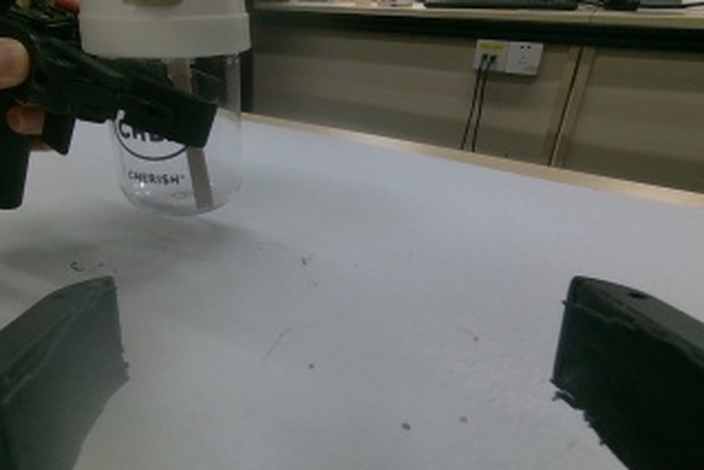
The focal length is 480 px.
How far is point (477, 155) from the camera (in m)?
0.510
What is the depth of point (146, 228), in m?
0.313
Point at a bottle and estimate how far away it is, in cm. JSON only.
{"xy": [186, 36], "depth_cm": 21.5}
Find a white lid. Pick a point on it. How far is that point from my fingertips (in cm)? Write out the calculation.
Where the fingertips would meet: at (332, 301), depth ≈ 11.2 cm
White lid: at (131, 27), depth ≈ 21.0 cm
Ahead = object depth - fingertip depth = 21.0 - 11.2 = 9.8 cm
Right of the fingertips ≈ -8.0 cm
Down from the fingertips ≈ -11.3 cm
Distance = sqrt(ahead^2 + right^2 + down^2) = sqrt(9.8^2 + (-8.0)^2 + (-11.3)^2) = 17.0 cm
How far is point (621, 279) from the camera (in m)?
0.263
